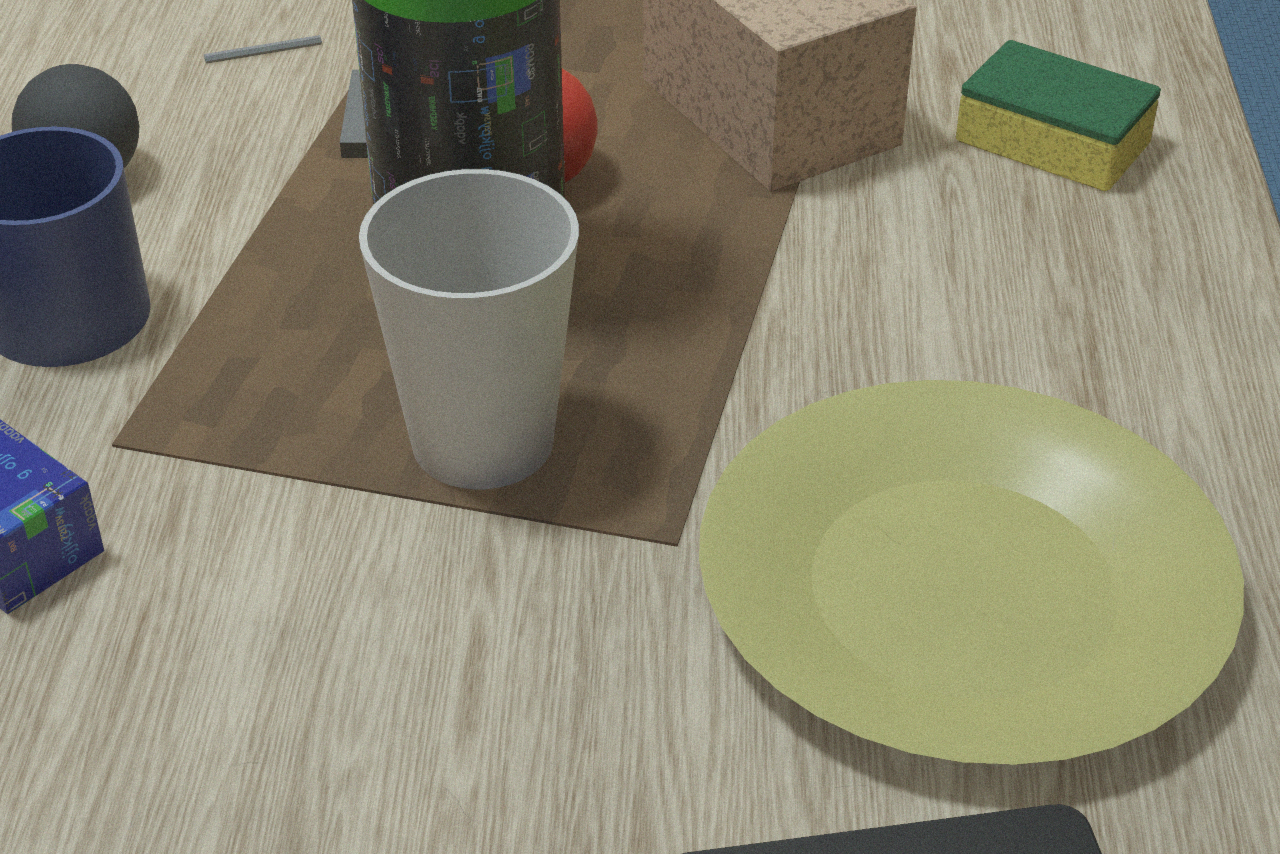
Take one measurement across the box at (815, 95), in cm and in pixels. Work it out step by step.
True size ≈ 13.1 cm
Endpoints: (662, 95), (907, 95)
Size in the image = 907 − 662 = 245 px
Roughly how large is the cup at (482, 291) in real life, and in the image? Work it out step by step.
True size ≈ 12.9 cm
Endpoints: (452, 171), (530, 474)
Size in the image = √((530 − 452)² + (474 − 171)²) = 313 px
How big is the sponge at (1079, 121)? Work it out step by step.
True size ≈ 9.8 cm
Endpoints: (962, 85), (1148, 143)
Size in the image = √((1148 − 962)² + (143 − 85)²) = 195 px
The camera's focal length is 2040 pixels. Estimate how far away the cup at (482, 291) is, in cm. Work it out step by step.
Distance from the camera = focal length × true size ÷ size in the image = 2040 × 12.9 ÷ 313 = 84.1 cm
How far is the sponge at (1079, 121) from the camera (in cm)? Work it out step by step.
Distance from the camera = focal length × true size ÷ size in the image = 2040 × 9.8 ÷ 195 = 102.5 cm
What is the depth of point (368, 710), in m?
0.76
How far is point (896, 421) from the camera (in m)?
0.86
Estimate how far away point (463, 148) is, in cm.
86.8
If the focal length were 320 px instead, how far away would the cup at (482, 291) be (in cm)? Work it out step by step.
Distance from the camera = focal length × true size ÷ size in the image = 320 × 12.9 ÷ 313 = 13.2 cm
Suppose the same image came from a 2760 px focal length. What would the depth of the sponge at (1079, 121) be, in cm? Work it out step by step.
Distance from the camera = focal length × true size ÷ size in the image = 2760 × 9.8 ÷ 195 = 138.7 cm
